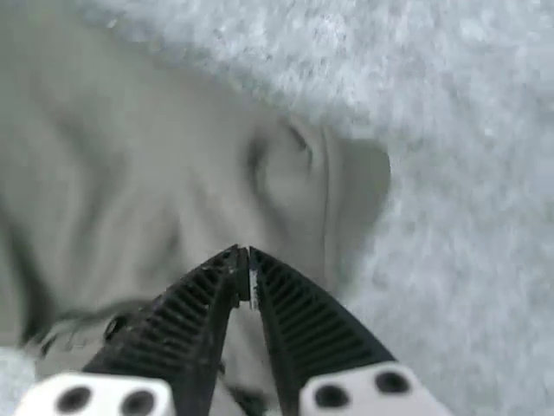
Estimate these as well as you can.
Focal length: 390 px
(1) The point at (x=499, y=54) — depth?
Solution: 14.7 centimetres
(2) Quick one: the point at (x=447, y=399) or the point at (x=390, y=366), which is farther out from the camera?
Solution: the point at (x=447, y=399)
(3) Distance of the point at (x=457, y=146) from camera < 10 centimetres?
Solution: no
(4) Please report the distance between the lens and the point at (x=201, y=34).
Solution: 15.1 centimetres
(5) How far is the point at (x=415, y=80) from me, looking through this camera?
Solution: 15.6 centimetres
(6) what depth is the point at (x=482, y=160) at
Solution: 16.6 centimetres
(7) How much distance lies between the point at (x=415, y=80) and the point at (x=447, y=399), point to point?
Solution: 17.2 centimetres
